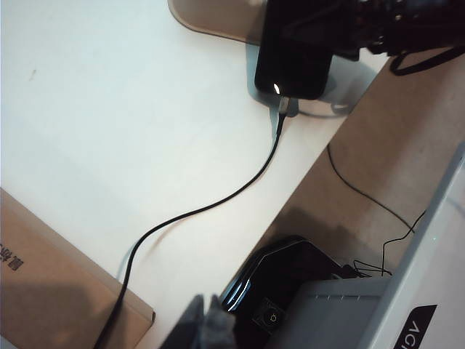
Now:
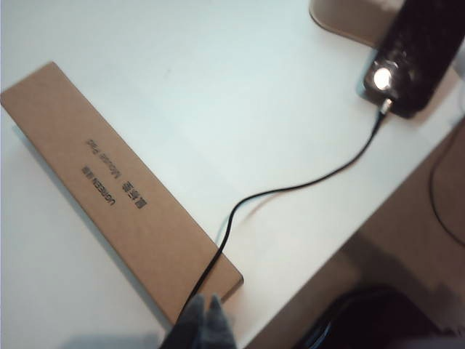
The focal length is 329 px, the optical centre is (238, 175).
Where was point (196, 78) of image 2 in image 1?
[70, 78]
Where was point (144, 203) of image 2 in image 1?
[21, 262]
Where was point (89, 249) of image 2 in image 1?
out of view
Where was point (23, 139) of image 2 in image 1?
out of view
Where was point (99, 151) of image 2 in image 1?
out of view
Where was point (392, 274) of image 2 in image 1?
[300, 226]
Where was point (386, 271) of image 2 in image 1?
[295, 225]
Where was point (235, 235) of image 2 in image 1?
[141, 263]
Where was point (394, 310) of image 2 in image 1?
[304, 260]
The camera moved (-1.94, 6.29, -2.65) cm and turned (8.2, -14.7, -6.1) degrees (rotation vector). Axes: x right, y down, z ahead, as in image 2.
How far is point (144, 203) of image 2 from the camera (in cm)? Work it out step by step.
In image 1: (21, 262)
Lens distortion: small
Corrected for the turn = (21, 262) rotated by (-8.2, 14.7, 6.1) degrees = (111, 282)
Parallax in y = 282 - 203 = 79 px
Pixels from centre = 282 - 175 = 107 px
Depth = (focal length * move down - pixels from centre * move ahead) / parallax = (329 * 6.29 - 107 * (-2.65)) / 79 = (2069.41 - (-283.55)) / 79 = 2352.96 / 79 = 29.8 cm
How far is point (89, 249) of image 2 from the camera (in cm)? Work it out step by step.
In image 1: out of view, so can't triangulate
Estimated depth ~ 34.2 cm
